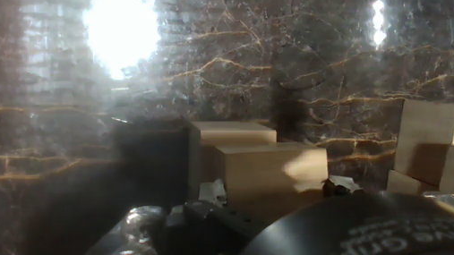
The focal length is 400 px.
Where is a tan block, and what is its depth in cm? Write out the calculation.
Location: (273, 174)
Opposite edges: (225, 184), (323, 180)
Span in the image = √((323 - 225)² + (184 - 180)²) = 98 px
Real span ≈ 4.6 cm
Distance = focal length × real span / span in the image = 400 × 4.6 / 98 = 18.8 cm
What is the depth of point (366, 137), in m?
0.317
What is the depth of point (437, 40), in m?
0.324
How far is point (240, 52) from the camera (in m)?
0.296
